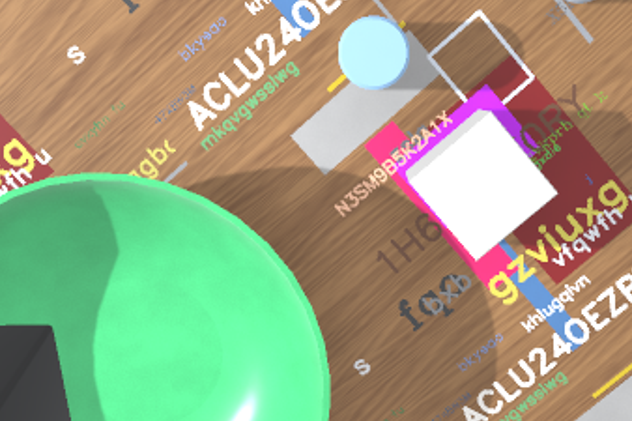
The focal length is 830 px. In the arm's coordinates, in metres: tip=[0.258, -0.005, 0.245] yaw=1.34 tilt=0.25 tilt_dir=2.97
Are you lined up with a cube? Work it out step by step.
Cube: pixel (481, 182)
Spot straight below the gripper: (372, 170)
Gap right in the picture ≈ 0.047 m
Gap up in the picture ≈ 0.000 m
Picture right, in the arm's axes = (cos(yaw), sin(yaw)) = (cos(1.34), sin(1.34)) = (0.229, 0.973)
Picture up, in the arm's axes = (-sin(yaw), cos(yaw)) = (-0.973, 0.229)
Move = gap right * picture right + gap up * picture up = 0.047 * (0.229, 0.973) + 0.000 * (-0.973, 0.229) = (0.011, 0.046) m
Target = tip + move = (0.258, -0.005) + (0.011, 0.046) = (0.269, 0.041) m
Length of the move = sqrt(0.011^2 + 0.046^2) = 0.047 m
Lined up (within 0.02 m)? 0.047 >= 0.02, so no
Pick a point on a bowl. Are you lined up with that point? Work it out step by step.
Bowl: pixel (143, 369)
Spot straight below the gripper: (372, 170)
Gap right in the picture ≈ -0.116 m
Gap up in the picture ≈ -0.098 m
Picture right, in the arm's axes = (cos(yaw), sin(yaw)) = (cos(1.34), sin(1.34)) = (0.229, 0.973)
Picture up, in the arm's axes = (-sin(yaw), cos(yaw)) = (-0.973, 0.229)
Move = gap right * picture right + gap up * picture up = -0.116 * (0.229, 0.973) + (-0.098) * (-0.973, 0.229) = (0.069, -0.135) m
Target = tip + move = (0.258, -0.005) + (0.069, -0.135) = (0.327, -0.140) m
Length of the move = sqrt(0.069^2 + (-0.135)^2) = 0.152 m
Lined up (within 0.02 m)? 0.152 >= 0.02, so no
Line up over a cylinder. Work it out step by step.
Cylinder: pixel (373, 53)
Spot straight below the gripper: (372, 170)
Gap right in the picture ≈ 0.001 m
Gap up in the picture ≈ 0.055 m
Picture right, in the arm's axes = (cos(yaw), sin(yaw)) = (cos(1.34), sin(1.34)) = (0.229, 0.973)
Picture up, in the arm's axes = (-sin(yaw), cos(yaw)) = (-0.973, 0.229)
Move = gap right * picture right + gap up * picture up = 0.001 * (0.229, 0.973) + 0.055 * (-0.973, 0.229) = (-0.053, 0.014) m
Target = tip + move = (0.258, -0.005) + (-0.053, 0.014) = (0.205, 0.009) m
Length of the move = sqrt((-0.053)^2 + 0.014^2) = 0.055 m
Lined up already (within 0.02 m)? 0.055 >= 0.02, so no
